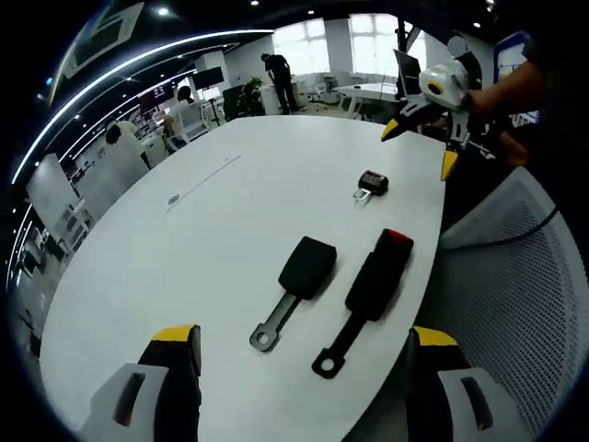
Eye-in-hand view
<question>Tell me the distance between the camera and the spot at pixel (302, 76).</question>
<answer>Roughly 3.204 m from the viewpoint.</answer>
<question>Estimate depth: the spot at pixel (404, 244).</question>
<answer>0.234 m or so.</answer>
<question>What's the z-distance of the spot at pixel (261, 381) from the camera?</question>
<answer>It's roughly 0.171 m from the lens.</answer>
<question>Quick one: how much further out is the spot at pixel (399, 157) than the spot at pixel (370, 214)?</question>
<answer>by 0.125 m</answer>
<question>Depth reading at the spot at pixel (269, 254)?</question>
<answer>Approximately 0.290 m.</answer>
